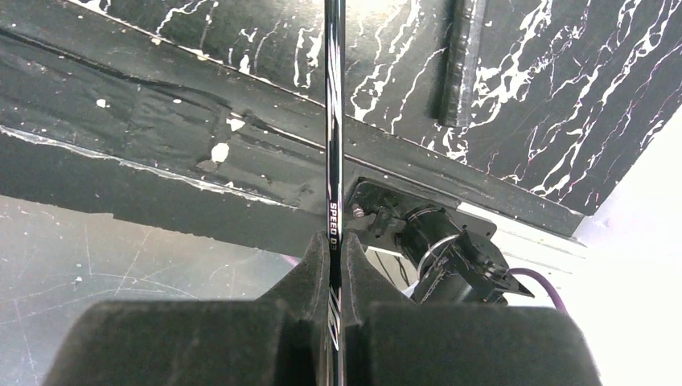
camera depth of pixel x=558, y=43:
33 centimetres.
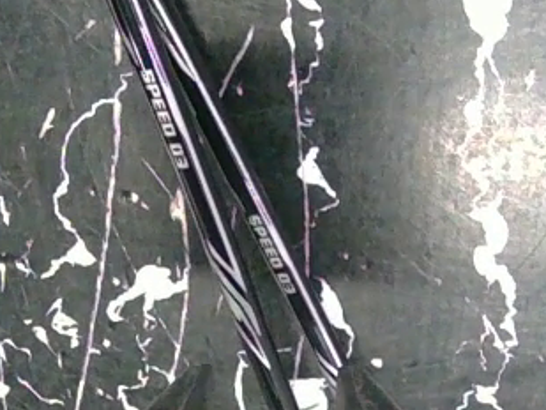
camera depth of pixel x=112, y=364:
19 centimetres.
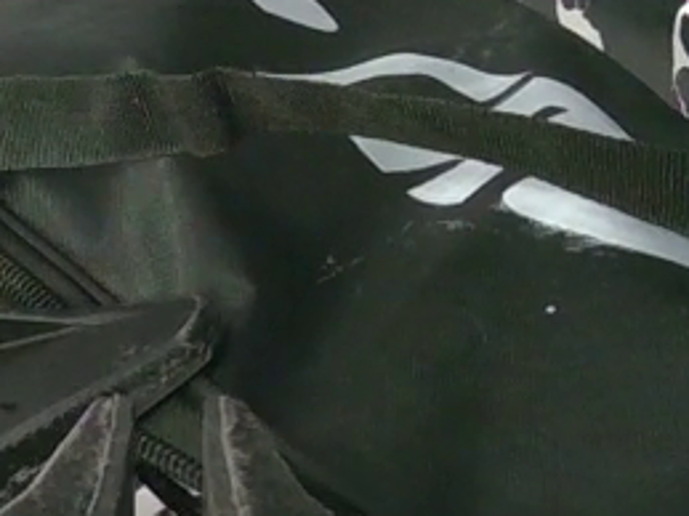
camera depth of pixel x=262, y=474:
11 centimetres.
